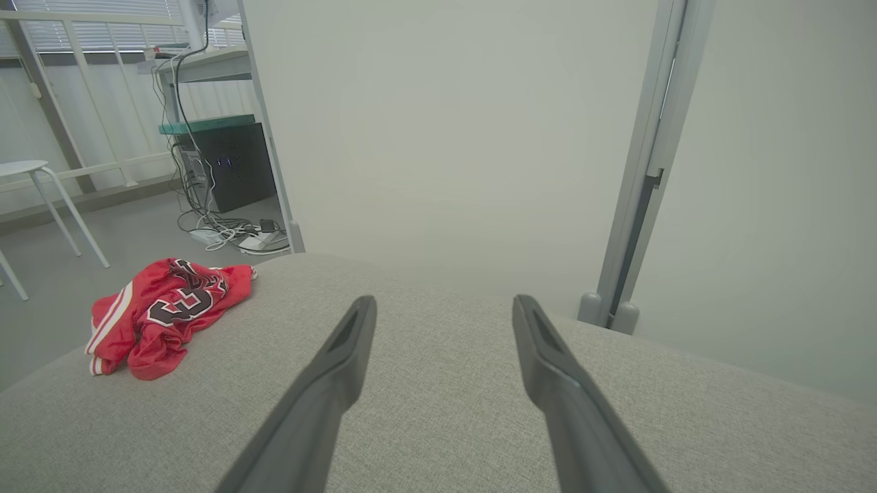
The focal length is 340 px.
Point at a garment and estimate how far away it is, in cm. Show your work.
Pixel: (181, 293)
Endpoints: (139, 272), (187, 342)
Apparent size = √((187 - 139)² + (342 - 272)²) = 85 px
True size ≈ 10.4 cm
Distance from the camera = focal length · true size / apparent size = 340 · 10.4 / 85 = 41.6 cm
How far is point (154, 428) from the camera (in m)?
0.29
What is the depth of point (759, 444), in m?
0.26
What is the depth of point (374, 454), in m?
0.26
